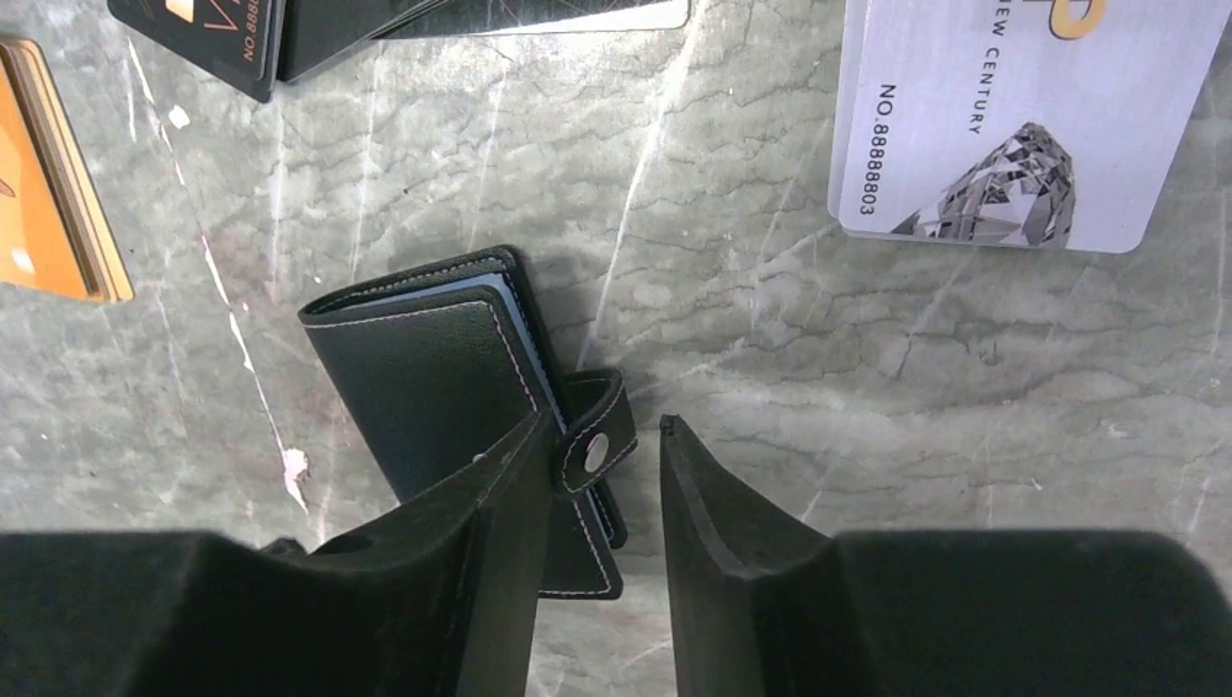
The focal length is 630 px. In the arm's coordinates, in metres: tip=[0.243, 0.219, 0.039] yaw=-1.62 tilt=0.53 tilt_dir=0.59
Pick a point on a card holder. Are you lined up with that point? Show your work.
Card holder: at (429, 334)
Spot straight below the gripper: (615, 406)
Gap right in the picture ≈ -0.048 m
Gap up in the picture ≈ 0.016 m
Picture right, in the arm's axes = (cos(yaw), sin(yaw)) = (cos(-1.62), sin(-1.62)) = (-0.049, -0.999)
Picture up, in the arm's axes = (-sin(yaw), cos(yaw)) = (0.999, -0.049)
Move = gap right * picture right + gap up * picture up = -0.048 * (-0.049, -0.999) + 0.016 * (0.999, -0.049) = (0.018, 0.047) m
Goal = tip + move = (0.243, 0.219) + (0.018, 0.047) = (0.261, 0.266) m
Distance to move = sqrt(0.018^2 + 0.047^2) = 0.050 m
Lined up (within 0.02 m)? 0.050 >= 0.02, so no
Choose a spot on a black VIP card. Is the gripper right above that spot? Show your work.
Black VIP card: at (220, 32)
Spot straight below the gripper: (615, 406)
Gap right in the picture ≈ -0.108 m
Gap up in the picture ≈ 0.085 m
Picture right, in the arm's axes = (cos(yaw), sin(yaw)) = (cos(-1.62), sin(-1.62)) = (-0.049, -0.999)
Picture up, in the arm's axes = (-sin(yaw), cos(yaw)) = (0.999, -0.049)
Move = gap right * picture right + gap up * picture up = -0.108 * (-0.049, -0.999) + 0.085 * (0.999, -0.049) = (0.090, 0.104) m
Goal = tip + move = (0.243, 0.219) + (0.090, 0.104) = (0.333, 0.323) m
Distance to move = sqrt(0.090^2 + 0.104^2) = 0.138 m
Lined up (within 0.02 m)? 0.138 >= 0.02, so no
